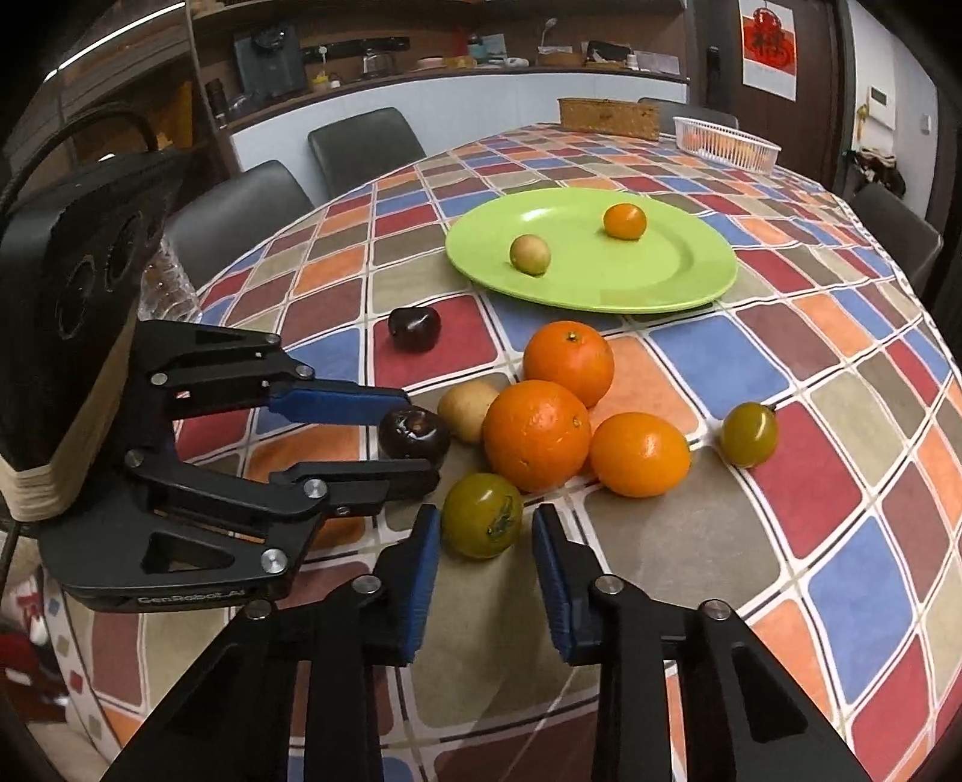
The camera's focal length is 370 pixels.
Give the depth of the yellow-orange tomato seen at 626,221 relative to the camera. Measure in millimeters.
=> Around 243mm.
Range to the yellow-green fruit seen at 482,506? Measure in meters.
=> 0.112m, roughly.
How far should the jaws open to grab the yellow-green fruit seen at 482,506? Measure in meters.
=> 0.025m
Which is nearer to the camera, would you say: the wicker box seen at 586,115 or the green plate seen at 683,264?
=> The nearer one is the green plate.
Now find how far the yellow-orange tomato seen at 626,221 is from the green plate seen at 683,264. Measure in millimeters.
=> Around 57mm, point to point.
